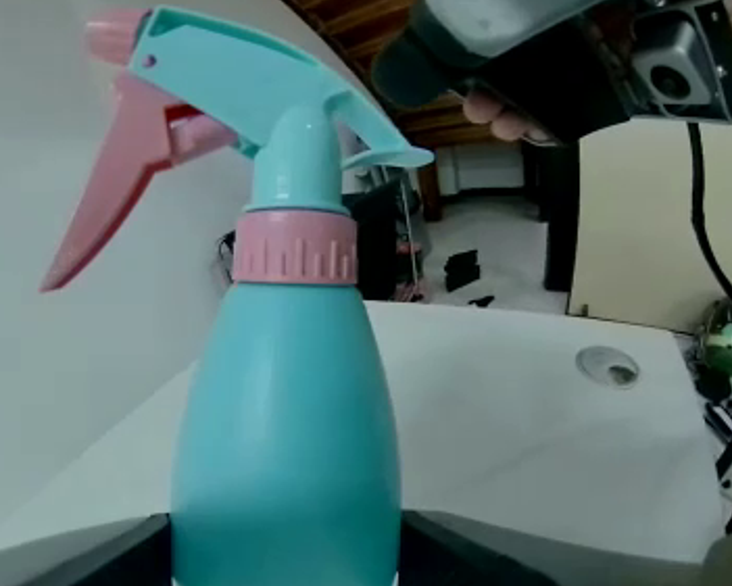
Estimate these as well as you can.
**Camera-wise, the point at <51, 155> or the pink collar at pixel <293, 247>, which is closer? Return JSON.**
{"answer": "pink collar at pixel <293, 247>"}

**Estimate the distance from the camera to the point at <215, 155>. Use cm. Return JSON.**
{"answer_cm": 122.3}

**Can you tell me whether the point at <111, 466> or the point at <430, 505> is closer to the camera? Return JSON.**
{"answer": "point at <430, 505>"}

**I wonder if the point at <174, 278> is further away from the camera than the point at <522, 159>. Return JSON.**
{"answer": false}

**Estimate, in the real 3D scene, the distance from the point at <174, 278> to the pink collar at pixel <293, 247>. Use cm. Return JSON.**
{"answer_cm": 120.0}

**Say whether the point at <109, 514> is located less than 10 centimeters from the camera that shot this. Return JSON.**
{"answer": false}

